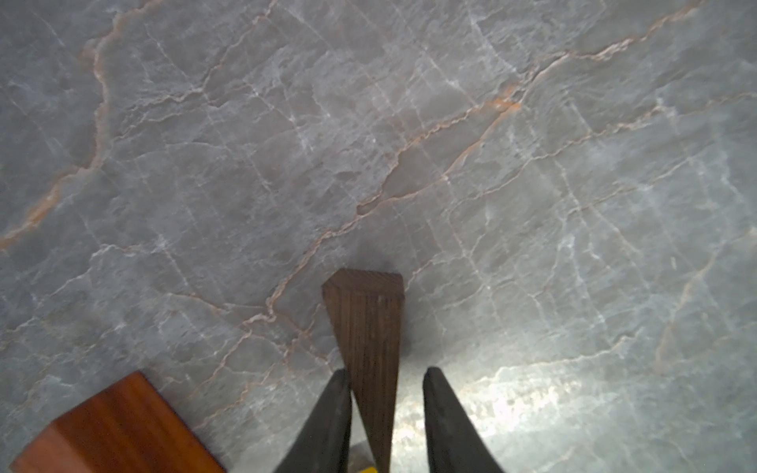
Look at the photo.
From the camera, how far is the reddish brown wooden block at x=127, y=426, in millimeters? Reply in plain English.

Roughly 101 mm.

